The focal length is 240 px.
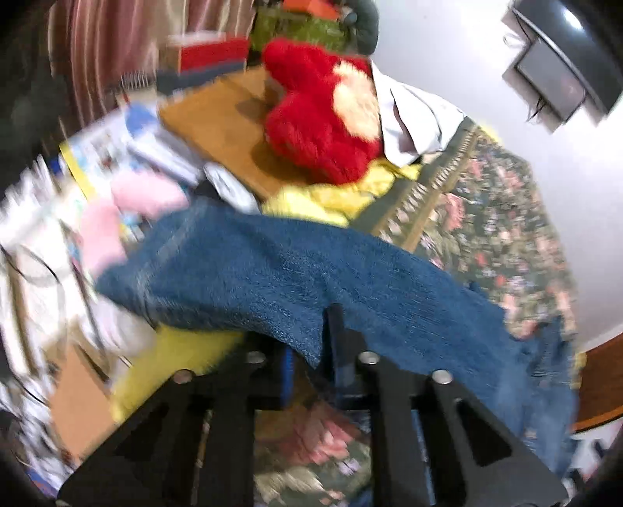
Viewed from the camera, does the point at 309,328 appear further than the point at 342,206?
No

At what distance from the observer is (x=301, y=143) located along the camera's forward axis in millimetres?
265

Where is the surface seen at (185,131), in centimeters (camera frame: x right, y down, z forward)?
(-19.4, -18.4, 29.7)

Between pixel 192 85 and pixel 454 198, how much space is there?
0.732 meters

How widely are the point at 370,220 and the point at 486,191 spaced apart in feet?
1.204

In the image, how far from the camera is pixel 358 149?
1.021 ft

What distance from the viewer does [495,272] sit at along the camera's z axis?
28.6cm

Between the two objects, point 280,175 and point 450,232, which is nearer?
point 450,232

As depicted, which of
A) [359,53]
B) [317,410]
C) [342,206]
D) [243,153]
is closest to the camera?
[317,410]

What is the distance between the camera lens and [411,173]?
338 millimetres

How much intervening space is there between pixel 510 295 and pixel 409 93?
463 mm

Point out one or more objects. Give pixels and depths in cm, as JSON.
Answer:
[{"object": "red plush toy", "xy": [319, 121], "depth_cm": 27.1}, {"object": "blue denim sleeve", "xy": [272, 273], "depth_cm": 11.4}]

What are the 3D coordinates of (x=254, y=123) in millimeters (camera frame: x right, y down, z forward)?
(-93, -207, 342)

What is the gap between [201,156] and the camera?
0.309 meters

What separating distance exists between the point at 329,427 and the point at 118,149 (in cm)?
53.9

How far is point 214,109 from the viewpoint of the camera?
33.1 centimetres

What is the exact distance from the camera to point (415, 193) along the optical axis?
0.246 metres

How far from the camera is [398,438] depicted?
41 millimetres
